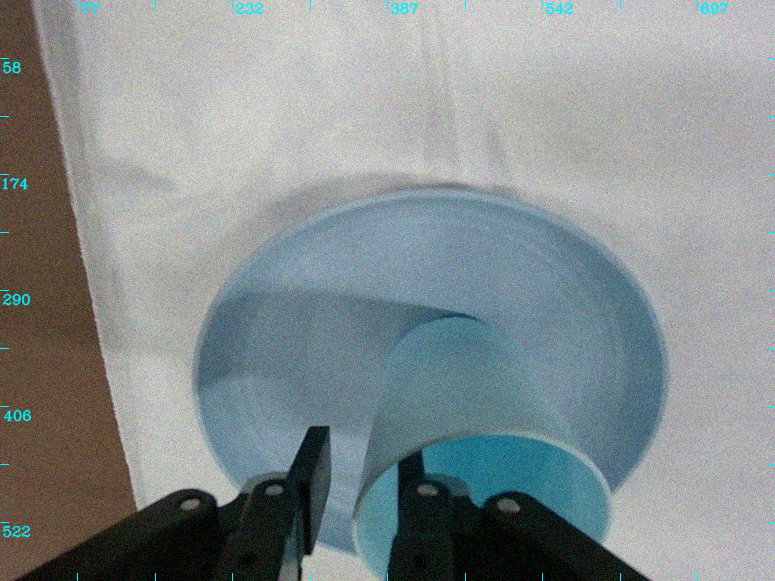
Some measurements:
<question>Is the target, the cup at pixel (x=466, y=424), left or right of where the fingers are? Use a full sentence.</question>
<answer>The side of the gripper that the cup at pixel (x=466, y=424) is on is the right.</answer>
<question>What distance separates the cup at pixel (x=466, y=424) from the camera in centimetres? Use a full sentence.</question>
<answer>The z-distance from the camera to the cup at pixel (x=466, y=424) is 12.5 cm.</answer>
